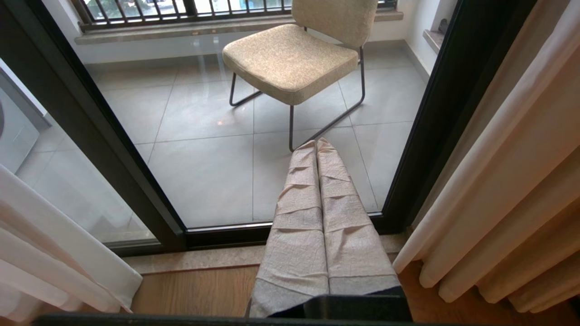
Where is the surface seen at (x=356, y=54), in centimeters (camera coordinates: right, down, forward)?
(27.5, -51.7, 126.2)

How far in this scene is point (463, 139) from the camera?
786mm

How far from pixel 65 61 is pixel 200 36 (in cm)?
119.2

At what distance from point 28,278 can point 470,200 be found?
3.705ft

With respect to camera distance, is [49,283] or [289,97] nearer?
[49,283]

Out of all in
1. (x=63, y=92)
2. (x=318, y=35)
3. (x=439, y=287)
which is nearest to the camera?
(x=63, y=92)

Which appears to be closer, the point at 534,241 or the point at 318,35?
the point at 534,241

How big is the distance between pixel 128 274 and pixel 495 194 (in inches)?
43.78

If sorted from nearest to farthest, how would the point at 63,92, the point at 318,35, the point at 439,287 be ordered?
the point at 63,92, the point at 439,287, the point at 318,35

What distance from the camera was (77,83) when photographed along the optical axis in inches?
24.23

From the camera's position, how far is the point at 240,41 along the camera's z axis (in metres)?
1.389

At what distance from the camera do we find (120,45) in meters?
1.667

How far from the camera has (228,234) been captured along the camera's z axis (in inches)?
44.95

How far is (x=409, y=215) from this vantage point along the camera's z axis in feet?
3.445

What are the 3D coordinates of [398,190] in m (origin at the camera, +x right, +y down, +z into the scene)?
(0.345, 0.055, 0.973)

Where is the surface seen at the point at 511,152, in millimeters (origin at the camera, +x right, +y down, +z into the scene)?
(426, -43, 575)

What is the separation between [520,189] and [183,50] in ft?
5.663

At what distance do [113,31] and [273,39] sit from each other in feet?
3.104

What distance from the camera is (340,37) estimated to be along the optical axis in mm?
1312

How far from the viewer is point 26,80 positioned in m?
0.580

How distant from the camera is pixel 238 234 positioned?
114.3 cm

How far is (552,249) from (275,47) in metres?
1.221

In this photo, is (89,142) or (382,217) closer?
(89,142)
